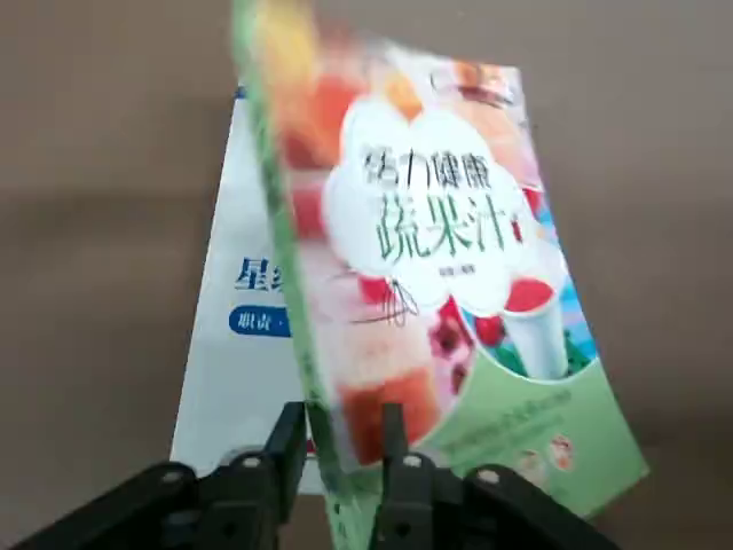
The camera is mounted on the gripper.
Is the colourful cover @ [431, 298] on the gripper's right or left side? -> right
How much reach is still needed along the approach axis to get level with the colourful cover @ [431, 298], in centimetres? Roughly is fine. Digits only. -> 4
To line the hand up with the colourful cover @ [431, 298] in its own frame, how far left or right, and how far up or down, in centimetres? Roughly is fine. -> 3 to the right; 4 up
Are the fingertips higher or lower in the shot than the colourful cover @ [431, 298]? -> lower
